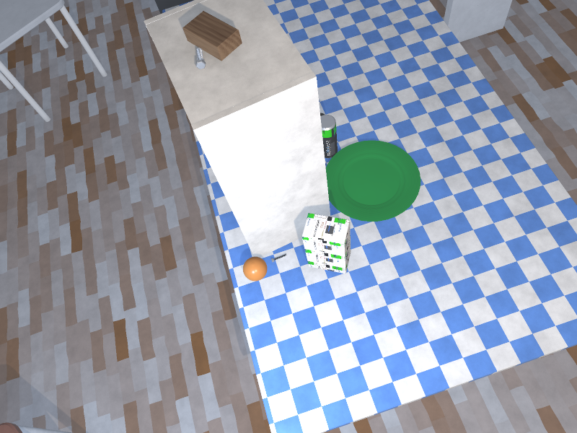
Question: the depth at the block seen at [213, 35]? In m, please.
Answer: 0.82

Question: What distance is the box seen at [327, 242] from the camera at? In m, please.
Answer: 1.04

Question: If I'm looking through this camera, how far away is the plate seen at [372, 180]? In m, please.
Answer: 1.29

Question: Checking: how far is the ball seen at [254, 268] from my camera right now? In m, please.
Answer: 1.16

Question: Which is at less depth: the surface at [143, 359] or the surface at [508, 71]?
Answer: surface at [143, 359]

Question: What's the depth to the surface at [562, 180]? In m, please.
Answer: 1.91

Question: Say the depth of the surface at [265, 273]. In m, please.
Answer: 1.18

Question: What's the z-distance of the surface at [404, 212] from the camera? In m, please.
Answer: 1.24

